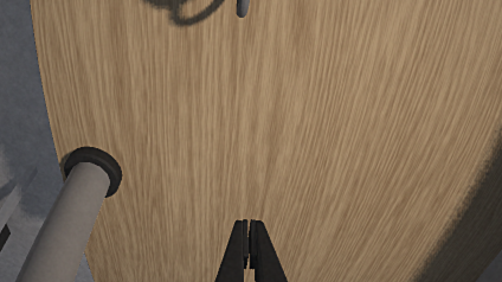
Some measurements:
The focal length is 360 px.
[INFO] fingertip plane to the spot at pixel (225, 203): 12.1 inches
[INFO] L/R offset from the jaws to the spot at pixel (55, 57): 9.0 inches left
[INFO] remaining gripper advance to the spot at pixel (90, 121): 12.5 inches
